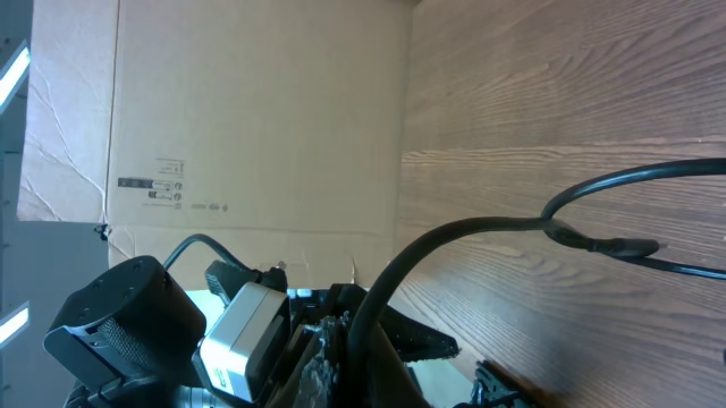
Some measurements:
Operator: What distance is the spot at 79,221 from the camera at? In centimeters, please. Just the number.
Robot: 78.0
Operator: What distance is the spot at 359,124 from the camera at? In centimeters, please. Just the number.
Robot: 95.6
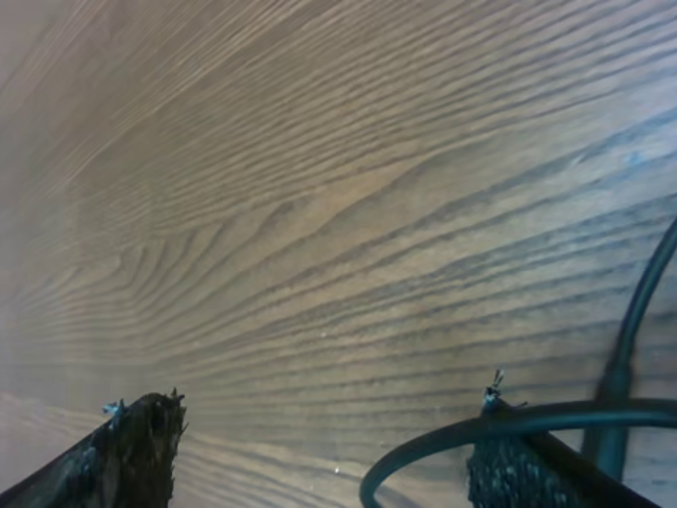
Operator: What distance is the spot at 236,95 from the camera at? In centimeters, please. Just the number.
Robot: 25.0
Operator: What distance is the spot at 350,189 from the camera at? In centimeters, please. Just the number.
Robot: 19.7
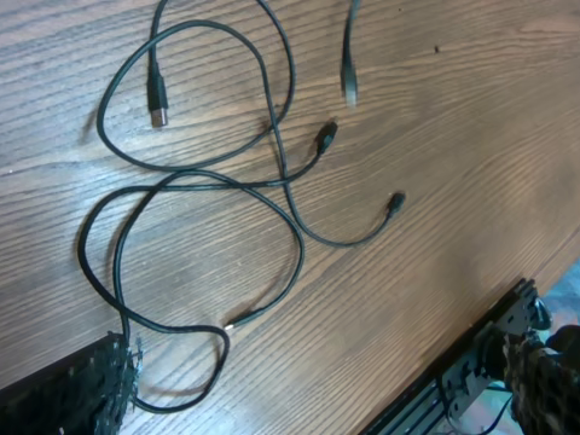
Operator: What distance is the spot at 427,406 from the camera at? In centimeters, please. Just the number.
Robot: 45.3
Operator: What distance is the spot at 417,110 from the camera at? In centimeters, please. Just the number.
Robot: 46.7
